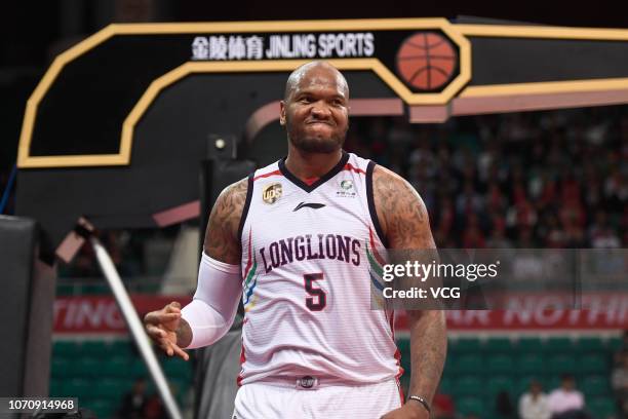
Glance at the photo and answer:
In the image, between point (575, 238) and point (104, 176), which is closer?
point (104, 176)

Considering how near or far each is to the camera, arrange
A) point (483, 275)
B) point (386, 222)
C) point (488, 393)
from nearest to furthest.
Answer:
point (386, 222) → point (483, 275) → point (488, 393)

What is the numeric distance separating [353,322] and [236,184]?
2.33ft

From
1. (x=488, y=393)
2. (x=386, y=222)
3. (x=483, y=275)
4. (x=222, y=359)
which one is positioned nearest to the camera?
(x=386, y=222)

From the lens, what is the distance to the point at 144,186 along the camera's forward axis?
236 inches

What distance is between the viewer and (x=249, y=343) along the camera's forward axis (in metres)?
3.45

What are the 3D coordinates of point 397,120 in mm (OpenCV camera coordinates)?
(1365, -1449, 16656)

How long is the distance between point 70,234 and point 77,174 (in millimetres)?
358

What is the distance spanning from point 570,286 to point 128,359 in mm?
9569

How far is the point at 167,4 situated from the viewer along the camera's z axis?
16.4 m

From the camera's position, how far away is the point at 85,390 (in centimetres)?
1320

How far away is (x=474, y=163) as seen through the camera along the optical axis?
1560 centimetres

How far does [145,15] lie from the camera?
52.4 feet

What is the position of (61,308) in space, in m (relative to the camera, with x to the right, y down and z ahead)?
(-3.23, 1.27, 13.04)

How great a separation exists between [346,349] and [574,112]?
1413 centimetres

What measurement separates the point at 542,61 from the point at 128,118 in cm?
241

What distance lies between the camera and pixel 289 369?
10.9 feet

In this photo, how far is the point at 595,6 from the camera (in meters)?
12.4

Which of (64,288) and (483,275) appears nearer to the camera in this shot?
(483,275)

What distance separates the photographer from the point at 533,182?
50.3 ft

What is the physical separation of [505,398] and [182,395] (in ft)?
13.1

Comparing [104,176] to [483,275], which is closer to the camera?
[483,275]

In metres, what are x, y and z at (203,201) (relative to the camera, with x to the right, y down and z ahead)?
(-0.61, -0.04, 5.67)
